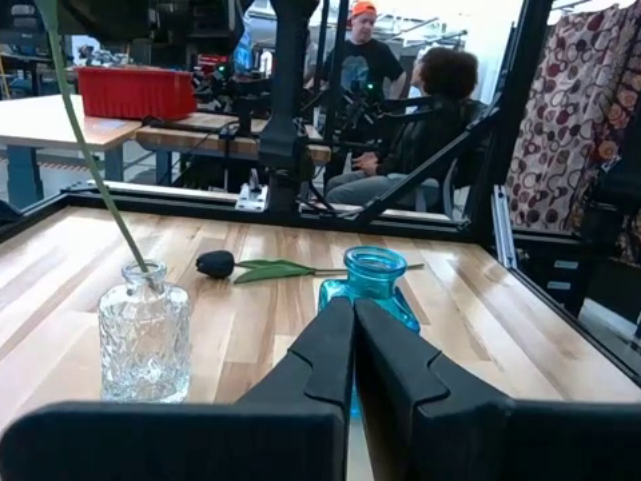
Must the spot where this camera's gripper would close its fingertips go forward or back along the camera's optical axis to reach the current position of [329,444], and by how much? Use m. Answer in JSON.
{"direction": "back", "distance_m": 0.075}

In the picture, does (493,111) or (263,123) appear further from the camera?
(263,123)

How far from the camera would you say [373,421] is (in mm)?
83

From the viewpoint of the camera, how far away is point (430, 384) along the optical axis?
6.4cm

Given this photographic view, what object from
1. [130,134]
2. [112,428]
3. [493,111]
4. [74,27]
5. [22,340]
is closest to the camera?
[112,428]

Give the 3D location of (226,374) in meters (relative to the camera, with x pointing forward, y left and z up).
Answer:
(0.366, 0.080, -0.114)

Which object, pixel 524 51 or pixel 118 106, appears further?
pixel 118 106

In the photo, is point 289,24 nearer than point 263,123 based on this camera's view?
Yes

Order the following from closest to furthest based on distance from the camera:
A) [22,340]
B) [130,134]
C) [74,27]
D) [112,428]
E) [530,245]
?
[112,428] < [74,27] < [22,340] < [530,245] < [130,134]

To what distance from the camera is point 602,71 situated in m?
2.59

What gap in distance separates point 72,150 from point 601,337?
1.41m

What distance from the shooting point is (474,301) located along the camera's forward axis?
0.56 meters

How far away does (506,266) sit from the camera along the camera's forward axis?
691mm

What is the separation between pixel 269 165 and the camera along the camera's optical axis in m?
0.73

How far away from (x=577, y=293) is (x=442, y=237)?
29.0cm

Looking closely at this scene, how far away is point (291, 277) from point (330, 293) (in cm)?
24.0

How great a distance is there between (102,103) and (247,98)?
2.120ft

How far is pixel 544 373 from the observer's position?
0.42 m

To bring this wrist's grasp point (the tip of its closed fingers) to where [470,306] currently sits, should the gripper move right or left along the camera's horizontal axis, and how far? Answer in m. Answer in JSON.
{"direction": "right", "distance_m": 0.179}

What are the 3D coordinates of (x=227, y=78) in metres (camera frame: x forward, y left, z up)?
(1.798, 0.387, 0.676)

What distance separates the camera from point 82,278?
49.1 centimetres

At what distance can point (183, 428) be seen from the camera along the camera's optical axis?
34 millimetres

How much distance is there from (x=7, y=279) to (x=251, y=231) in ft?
1.10

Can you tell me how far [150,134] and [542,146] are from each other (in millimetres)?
2727

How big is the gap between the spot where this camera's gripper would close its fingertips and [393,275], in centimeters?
19.5

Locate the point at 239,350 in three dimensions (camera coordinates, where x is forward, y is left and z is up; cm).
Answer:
(40.1, 7.5, -10.3)

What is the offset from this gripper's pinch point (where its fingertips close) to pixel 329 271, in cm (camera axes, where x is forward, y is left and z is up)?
(48.5, -0.2, -2.3)
